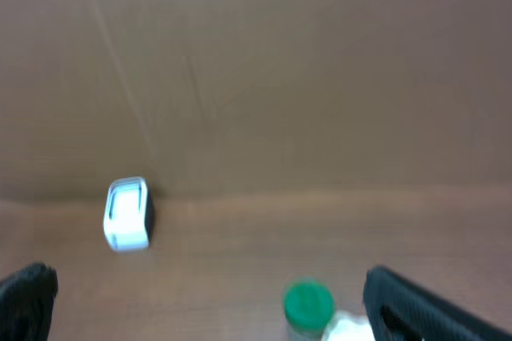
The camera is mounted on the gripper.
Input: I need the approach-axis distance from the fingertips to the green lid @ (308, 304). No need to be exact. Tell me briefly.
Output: Close to 23 cm.
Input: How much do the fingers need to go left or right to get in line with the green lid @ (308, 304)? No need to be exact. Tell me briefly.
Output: Something like 12 cm right.
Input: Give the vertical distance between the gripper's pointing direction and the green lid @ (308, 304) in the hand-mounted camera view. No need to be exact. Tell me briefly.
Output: Jog 26 cm down.
